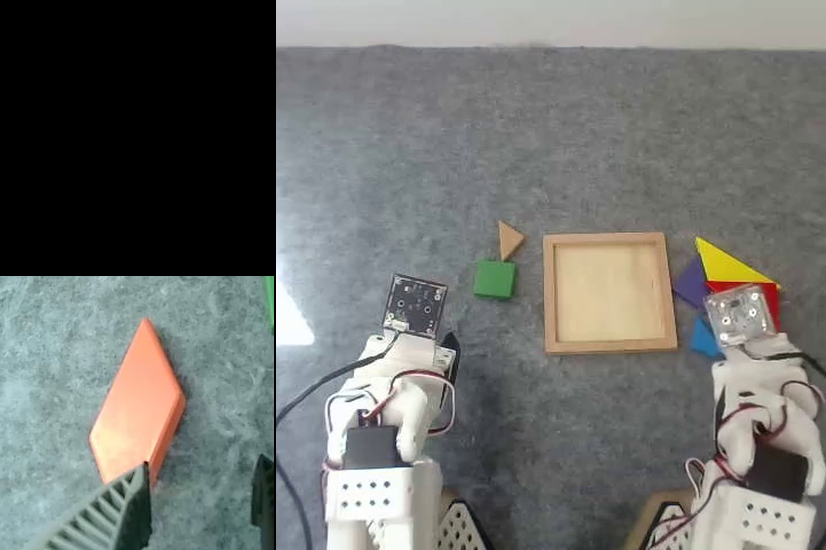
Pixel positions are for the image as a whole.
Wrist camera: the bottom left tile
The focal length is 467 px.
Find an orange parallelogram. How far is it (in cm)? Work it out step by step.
Location: (139, 409)
Edges: (107, 394), (179, 423)
Size in the image = √((179 - 107)² + (423 - 394)²) = 78 px
Physical size ≈ 2.5 cm
Depth = focal length · physical size / size in the image = 467 · 2.5 / 78 = 15.0 cm
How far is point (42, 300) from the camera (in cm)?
16.9
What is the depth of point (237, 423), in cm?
14.6
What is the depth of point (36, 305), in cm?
16.9
